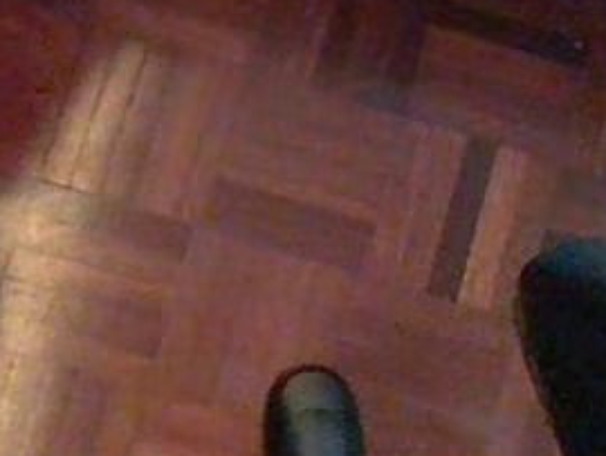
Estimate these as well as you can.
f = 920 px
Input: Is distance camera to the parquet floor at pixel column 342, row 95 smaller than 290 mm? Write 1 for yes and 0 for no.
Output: 0
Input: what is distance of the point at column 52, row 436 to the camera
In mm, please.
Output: about 620 mm
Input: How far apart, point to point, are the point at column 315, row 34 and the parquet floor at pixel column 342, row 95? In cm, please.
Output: about 4.9 cm
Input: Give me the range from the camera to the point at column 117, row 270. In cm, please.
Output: about 63.5 cm
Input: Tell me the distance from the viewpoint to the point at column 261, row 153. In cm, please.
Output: about 65.6 cm
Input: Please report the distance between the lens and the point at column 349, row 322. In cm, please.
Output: about 65.6 cm
